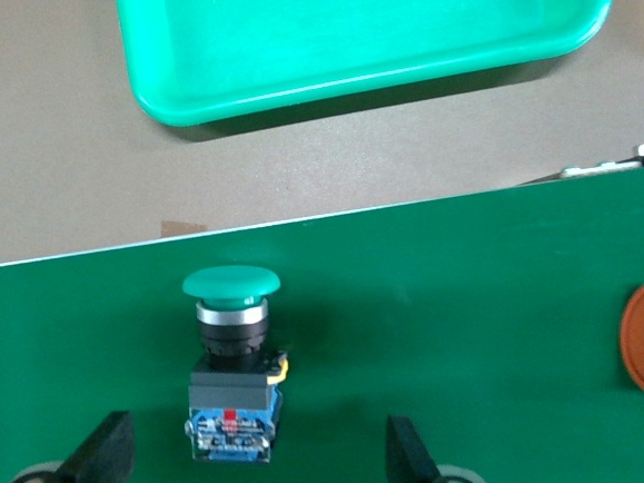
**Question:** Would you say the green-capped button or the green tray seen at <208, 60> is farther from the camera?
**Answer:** green tray

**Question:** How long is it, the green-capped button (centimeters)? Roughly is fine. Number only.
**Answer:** 4

